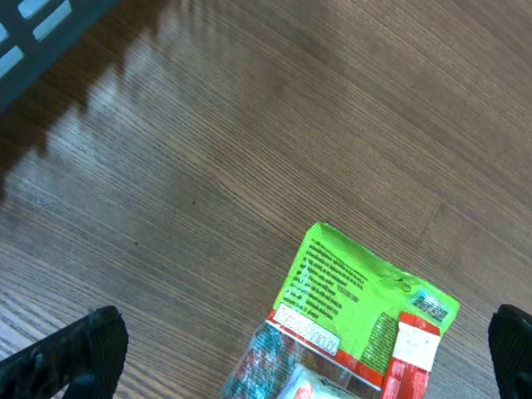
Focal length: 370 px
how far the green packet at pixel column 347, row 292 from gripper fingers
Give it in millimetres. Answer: 164
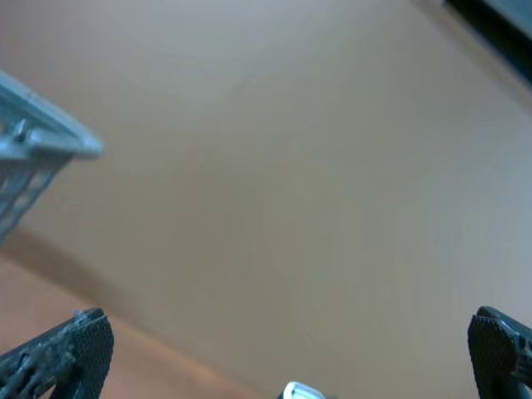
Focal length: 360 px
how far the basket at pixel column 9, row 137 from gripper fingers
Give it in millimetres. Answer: 236
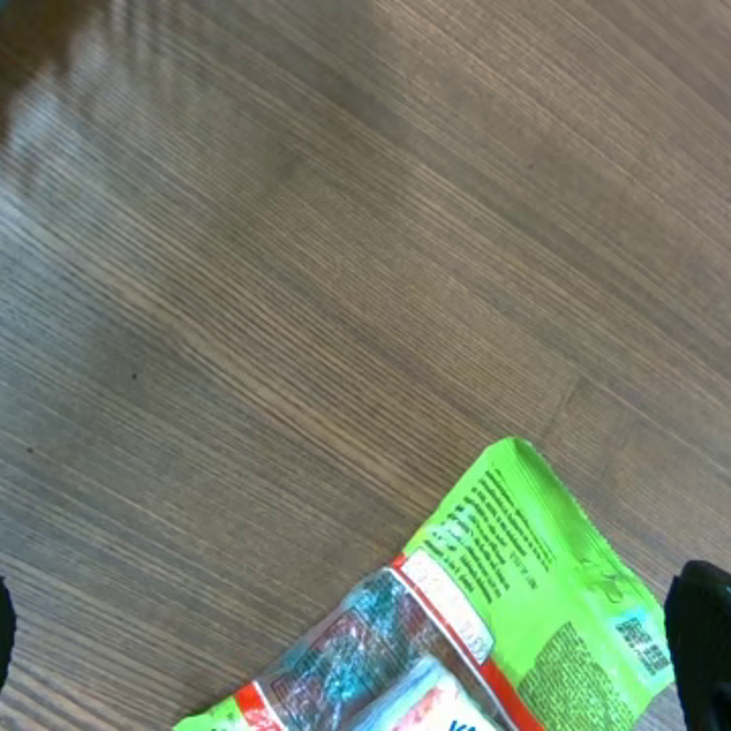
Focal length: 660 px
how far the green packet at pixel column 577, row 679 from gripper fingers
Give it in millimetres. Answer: 223
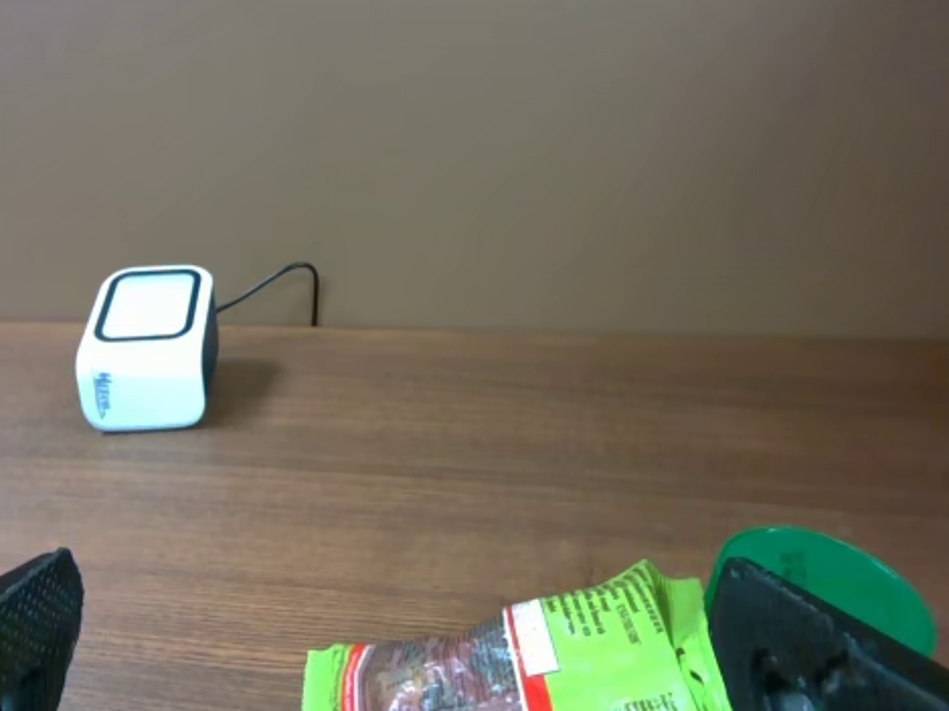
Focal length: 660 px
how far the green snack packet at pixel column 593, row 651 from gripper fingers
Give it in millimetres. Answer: 168
